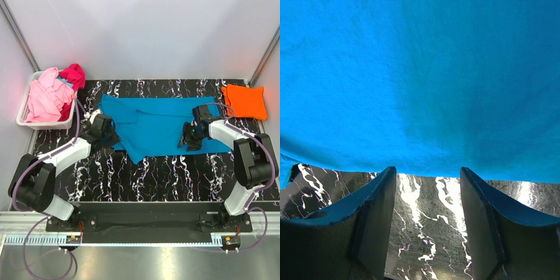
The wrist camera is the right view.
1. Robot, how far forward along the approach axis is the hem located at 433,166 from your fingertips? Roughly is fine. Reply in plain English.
About 17 mm.
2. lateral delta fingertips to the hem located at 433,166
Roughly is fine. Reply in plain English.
About 5 mm to the right.
